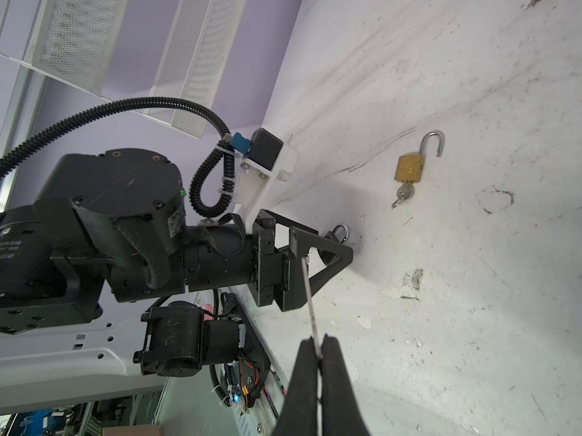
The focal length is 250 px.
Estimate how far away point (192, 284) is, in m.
0.208
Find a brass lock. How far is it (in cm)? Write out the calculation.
Position in the image: (409, 167)
Edges: (399, 157), (421, 173)
Size in pixels = sqrt((421 - 399)**2 + (173 - 157)**2) = 27 px
True size ~ 2.8 cm
Depth = focal length * true size / size in pixels = 250 * 2.8 / 27 = 25.9 cm
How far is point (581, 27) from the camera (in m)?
0.172
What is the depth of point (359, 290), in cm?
26.2
